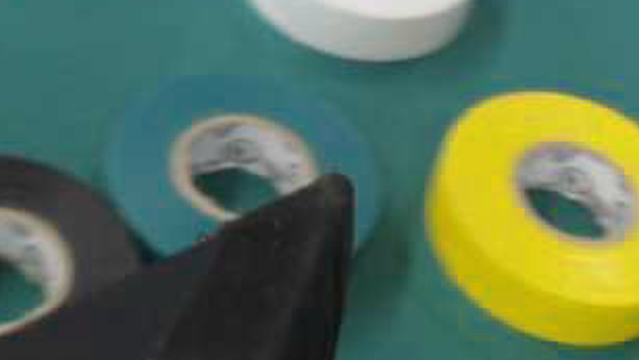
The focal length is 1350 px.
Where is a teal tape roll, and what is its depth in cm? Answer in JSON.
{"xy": [202, 125], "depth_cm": 35.9}
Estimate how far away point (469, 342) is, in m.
0.35
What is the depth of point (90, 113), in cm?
37.8
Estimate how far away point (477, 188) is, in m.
0.36
